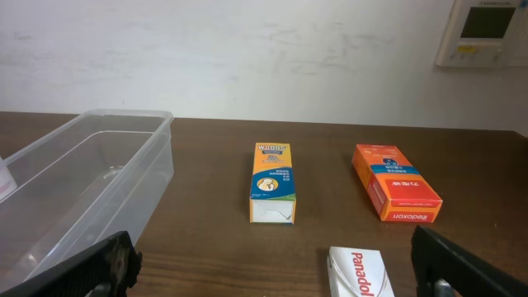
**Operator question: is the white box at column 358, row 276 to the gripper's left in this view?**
no

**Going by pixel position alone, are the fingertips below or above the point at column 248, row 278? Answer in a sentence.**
In the image, the fingertips are above the point at column 248, row 278.

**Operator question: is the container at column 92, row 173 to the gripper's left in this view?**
yes

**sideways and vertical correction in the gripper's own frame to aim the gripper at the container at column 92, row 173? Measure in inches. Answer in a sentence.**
The sideways and vertical offset from the gripper's axis to the container at column 92, row 173 is 10.2 in to the left and 5.2 in down.

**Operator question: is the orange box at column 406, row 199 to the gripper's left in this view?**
no

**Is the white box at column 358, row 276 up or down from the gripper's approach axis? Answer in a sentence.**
For pointing at the white box at column 358, row 276, the required vertical shift in the end effector's frame is down.

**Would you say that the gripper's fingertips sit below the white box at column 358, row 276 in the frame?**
No.

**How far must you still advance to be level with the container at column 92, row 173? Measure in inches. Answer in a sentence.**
The fingertips would come level with the container at column 92, row 173 after a forward move of 10.9 in.

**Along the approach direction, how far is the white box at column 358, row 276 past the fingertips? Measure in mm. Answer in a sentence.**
Depth-wise, along the approach, the white box at column 358, row 276 lies in front of the fingers by 103 mm.

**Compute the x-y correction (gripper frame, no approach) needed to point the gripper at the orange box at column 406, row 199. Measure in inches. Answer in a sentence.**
In the gripper frame, pointing the fingers straight at the orange box at column 406, row 199 calls for a shift of 6.9 in to the right and 4.8 in down.

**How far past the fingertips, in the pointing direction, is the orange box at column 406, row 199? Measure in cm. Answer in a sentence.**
The forward offset of the orange box at column 406, row 199 from the gripper's fingertips along the gripper's pointing direction is 20.0 cm.

